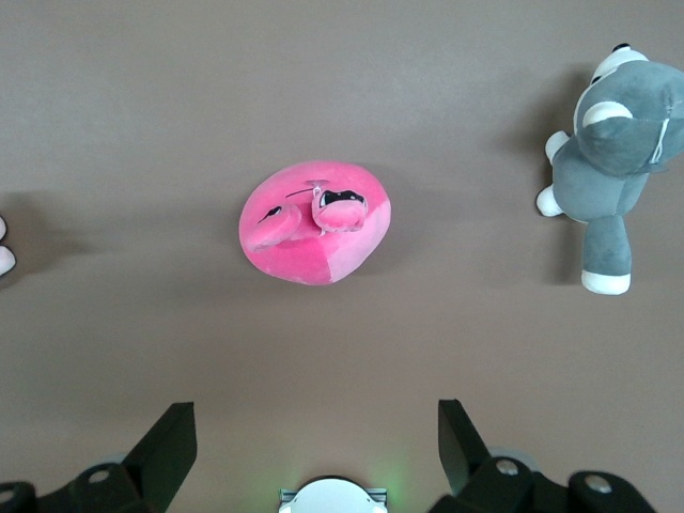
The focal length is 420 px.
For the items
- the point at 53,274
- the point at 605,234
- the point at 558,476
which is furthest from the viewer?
the point at 558,476

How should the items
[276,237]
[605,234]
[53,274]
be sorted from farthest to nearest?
[53,274]
[605,234]
[276,237]

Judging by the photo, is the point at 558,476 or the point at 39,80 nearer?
the point at 39,80

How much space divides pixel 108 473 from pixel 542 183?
584 millimetres

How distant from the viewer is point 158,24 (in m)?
0.523

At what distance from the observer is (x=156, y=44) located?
0.529m

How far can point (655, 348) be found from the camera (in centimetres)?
61.9

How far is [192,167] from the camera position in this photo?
569mm

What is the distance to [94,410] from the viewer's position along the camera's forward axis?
2.224 feet

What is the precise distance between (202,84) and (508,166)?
0.421 m

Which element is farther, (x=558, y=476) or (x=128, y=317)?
(x=558, y=476)

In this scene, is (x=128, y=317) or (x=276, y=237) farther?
(x=128, y=317)

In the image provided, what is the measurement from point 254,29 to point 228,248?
292mm

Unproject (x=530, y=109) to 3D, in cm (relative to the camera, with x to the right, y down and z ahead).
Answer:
(24.3, -19.4, 53.6)

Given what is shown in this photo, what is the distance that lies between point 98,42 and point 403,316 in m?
0.555

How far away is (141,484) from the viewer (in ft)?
0.367

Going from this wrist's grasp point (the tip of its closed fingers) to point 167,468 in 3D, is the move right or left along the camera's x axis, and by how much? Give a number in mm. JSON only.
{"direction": "left", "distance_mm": 43}

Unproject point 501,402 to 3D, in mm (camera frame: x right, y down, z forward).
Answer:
(249, 228, 651)

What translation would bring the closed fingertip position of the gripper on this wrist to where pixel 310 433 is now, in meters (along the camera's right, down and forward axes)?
(-0.045, 0.228, 0.514)

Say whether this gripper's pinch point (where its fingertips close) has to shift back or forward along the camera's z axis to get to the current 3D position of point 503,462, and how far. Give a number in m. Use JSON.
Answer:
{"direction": "back", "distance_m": 0.058}

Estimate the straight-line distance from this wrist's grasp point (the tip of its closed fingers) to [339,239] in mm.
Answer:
290

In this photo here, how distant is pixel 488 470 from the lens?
4.10 inches

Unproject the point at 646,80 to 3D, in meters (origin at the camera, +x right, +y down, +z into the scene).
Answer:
(0.290, -0.171, 0.394)

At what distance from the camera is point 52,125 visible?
560 millimetres

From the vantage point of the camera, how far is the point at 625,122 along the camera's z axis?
0.398 metres

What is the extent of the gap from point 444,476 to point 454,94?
60.2cm

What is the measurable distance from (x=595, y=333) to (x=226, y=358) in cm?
56.5
